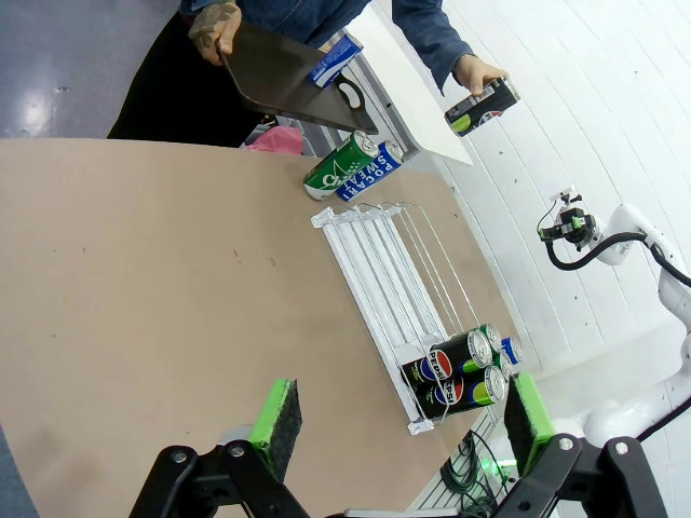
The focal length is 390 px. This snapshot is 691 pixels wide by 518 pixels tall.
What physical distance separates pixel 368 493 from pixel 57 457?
0.379 meters

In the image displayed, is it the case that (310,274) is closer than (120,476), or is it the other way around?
(120,476)

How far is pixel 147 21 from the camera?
1821 millimetres

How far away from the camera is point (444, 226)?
100.6 centimetres

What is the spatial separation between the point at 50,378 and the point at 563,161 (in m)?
2.016

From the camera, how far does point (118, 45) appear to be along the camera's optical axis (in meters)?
1.596

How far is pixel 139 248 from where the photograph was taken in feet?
1.248

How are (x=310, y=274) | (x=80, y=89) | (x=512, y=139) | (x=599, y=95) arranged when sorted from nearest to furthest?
(x=310, y=274), (x=80, y=89), (x=599, y=95), (x=512, y=139)

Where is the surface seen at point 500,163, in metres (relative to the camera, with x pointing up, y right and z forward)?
(0.517, 0.803, 1.872)

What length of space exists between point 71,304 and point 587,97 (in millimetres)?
2053

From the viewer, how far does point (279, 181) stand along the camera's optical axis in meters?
0.595

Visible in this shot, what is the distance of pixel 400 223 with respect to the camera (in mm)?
820

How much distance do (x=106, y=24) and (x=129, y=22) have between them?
0.165 meters

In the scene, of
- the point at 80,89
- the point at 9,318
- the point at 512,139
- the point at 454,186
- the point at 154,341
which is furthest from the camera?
the point at 454,186

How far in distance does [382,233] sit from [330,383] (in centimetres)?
33.6

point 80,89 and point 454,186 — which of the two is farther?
point 454,186

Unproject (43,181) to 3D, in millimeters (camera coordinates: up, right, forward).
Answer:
(85, -314, 317)

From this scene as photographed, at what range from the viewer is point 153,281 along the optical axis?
0.379 m

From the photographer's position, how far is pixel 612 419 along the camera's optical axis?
0.722m

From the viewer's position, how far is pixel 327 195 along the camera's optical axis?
25.23 inches

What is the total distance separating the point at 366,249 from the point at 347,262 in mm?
70

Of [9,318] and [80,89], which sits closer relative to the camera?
[9,318]

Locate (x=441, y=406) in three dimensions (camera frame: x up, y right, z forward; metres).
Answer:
(-0.218, 0.147, 0.559)
